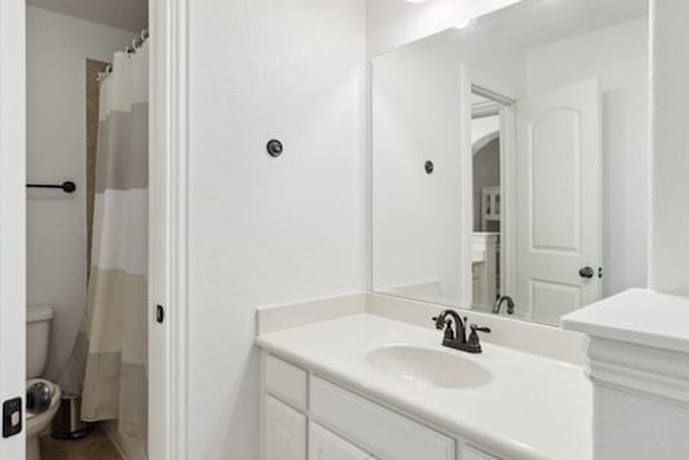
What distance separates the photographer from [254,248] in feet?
5.22

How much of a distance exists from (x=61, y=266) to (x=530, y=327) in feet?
8.28

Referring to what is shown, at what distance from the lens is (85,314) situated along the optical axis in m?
2.35

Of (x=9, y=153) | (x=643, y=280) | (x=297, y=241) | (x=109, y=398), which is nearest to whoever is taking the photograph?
(x=9, y=153)

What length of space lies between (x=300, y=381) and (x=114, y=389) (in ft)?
3.83

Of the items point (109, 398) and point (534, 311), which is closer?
point (534, 311)

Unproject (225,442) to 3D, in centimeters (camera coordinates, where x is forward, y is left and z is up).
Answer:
(153, 42, -75)

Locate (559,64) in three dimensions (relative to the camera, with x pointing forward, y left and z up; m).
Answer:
(1.34, -0.71, 0.54)

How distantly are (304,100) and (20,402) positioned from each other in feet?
4.38

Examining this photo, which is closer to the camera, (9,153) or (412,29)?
(9,153)

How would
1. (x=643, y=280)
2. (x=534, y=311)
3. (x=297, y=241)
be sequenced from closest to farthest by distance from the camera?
1. (x=643, y=280)
2. (x=534, y=311)
3. (x=297, y=241)

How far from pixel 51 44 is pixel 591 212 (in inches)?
114

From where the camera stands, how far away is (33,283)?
243 centimetres

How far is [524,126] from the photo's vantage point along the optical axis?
1.44 meters

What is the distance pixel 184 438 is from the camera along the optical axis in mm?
1433

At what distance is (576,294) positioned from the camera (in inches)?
51.9

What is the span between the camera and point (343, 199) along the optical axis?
1871 mm

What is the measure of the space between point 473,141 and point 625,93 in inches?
20.5

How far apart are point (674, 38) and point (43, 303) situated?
9.62 feet

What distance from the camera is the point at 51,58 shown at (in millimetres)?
2458

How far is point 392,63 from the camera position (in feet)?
6.08

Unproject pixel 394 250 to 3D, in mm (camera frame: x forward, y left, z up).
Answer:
(1890, -230, -90)
